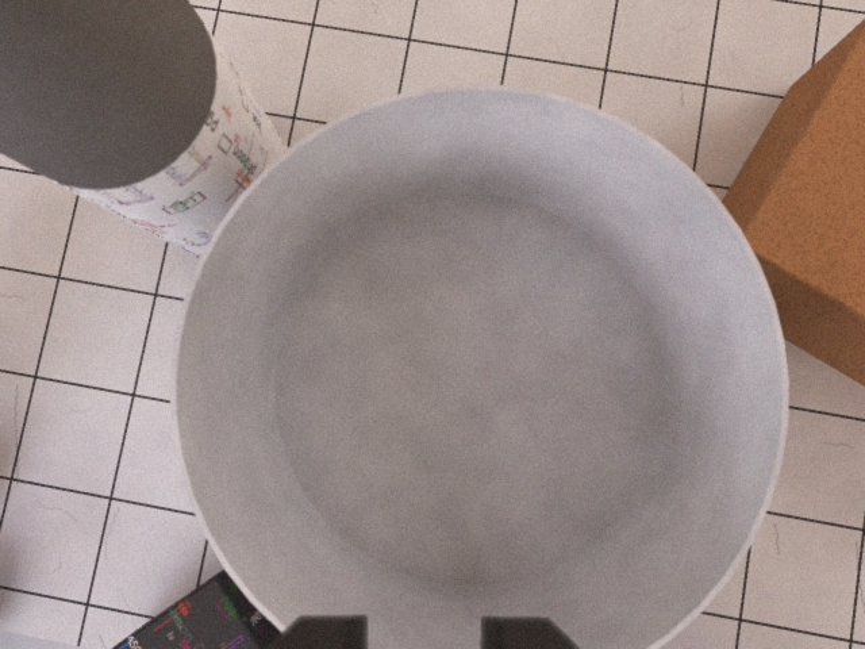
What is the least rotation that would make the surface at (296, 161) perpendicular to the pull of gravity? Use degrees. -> 89°
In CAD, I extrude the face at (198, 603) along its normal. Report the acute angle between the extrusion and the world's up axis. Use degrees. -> 0°
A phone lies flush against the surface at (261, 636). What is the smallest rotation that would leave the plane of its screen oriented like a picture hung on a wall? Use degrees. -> 1°
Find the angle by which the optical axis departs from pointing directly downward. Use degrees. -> 6°
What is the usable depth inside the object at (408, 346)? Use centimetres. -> 10 centimeters
